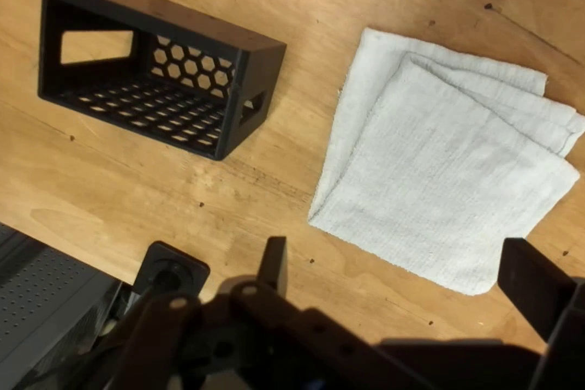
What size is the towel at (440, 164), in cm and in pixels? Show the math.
Real span ≈ 23.4 cm
Edge pixels: (331, 133), (559, 199)
Span in the image = sqrt((559 - 331)^2 + (199 - 133)^2) = 237 px
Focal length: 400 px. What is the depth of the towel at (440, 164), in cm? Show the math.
Depth = focal length * real span / span in the image = 400 * 23.4 / 237 = 39.5 cm
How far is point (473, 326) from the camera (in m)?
0.471
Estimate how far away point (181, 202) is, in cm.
44.7
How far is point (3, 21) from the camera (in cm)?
39.0
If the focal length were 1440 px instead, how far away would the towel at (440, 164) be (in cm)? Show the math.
Depth = focal length * real span / span in the image = 1440 * 23.4 / 237 = 142.2 cm
